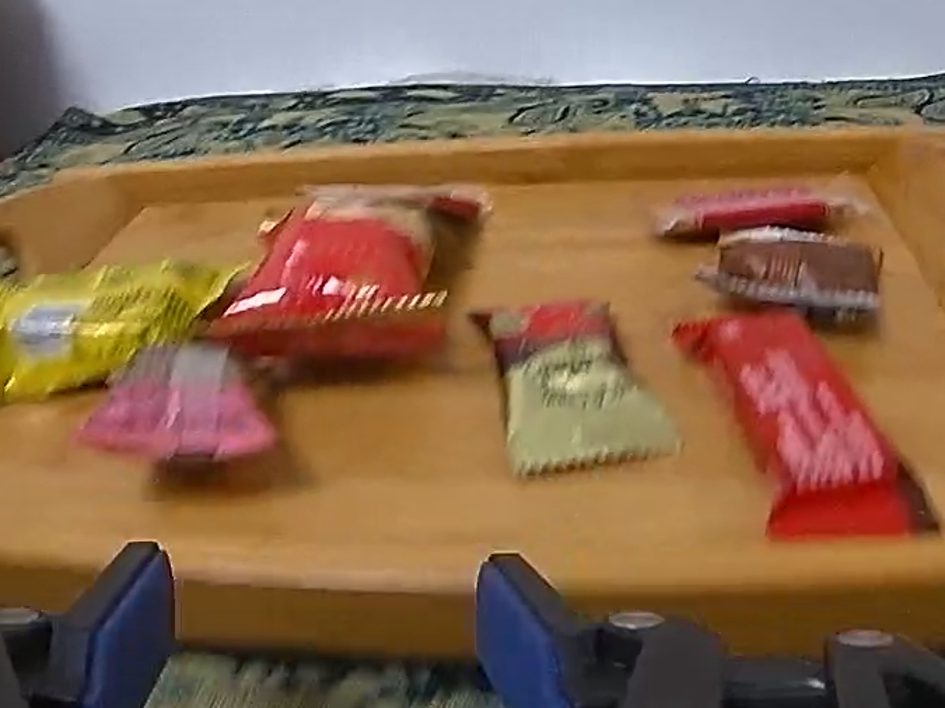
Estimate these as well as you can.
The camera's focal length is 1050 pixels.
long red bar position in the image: <811, 426>
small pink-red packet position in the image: <755, 216>
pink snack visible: Yes
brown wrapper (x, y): <797, 272>
